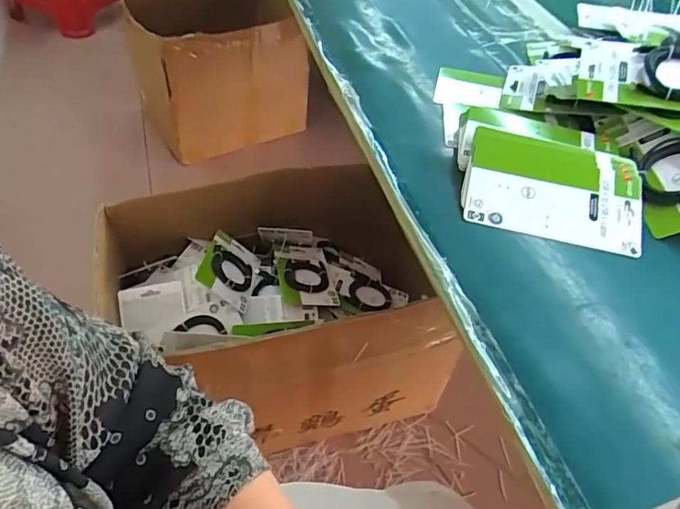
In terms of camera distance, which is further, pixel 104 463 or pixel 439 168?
pixel 439 168

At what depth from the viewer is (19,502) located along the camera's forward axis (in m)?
0.182

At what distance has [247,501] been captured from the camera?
28.4 cm

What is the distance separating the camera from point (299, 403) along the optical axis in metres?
0.901

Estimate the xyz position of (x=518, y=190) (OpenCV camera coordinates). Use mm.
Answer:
(196, -70, 562)

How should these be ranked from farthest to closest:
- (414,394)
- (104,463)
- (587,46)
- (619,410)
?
(414,394) > (587,46) > (619,410) > (104,463)

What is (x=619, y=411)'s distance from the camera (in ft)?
1.327

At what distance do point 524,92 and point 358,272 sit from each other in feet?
1.490

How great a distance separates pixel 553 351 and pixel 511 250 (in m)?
0.116

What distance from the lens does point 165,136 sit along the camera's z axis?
158.9 centimetres

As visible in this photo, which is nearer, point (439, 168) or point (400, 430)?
point (439, 168)

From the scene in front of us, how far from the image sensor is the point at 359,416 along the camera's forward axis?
1.048 m

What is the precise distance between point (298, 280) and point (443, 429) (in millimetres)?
532

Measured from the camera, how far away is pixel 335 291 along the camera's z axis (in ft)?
3.041

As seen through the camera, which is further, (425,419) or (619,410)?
(425,419)

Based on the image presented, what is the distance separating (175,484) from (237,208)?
785 mm

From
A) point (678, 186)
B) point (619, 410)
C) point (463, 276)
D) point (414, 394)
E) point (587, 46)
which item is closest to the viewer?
point (619, 410)

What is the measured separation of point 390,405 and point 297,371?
1.056 ft

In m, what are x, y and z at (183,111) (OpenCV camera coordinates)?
(-0.471, -0.431, 1.538)

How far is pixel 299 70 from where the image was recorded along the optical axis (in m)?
1.679

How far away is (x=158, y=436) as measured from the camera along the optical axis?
29.4 cm

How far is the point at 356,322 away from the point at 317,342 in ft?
0.212

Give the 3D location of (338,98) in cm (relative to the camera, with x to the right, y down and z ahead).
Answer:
(-0.1, -20.7, 67.8)
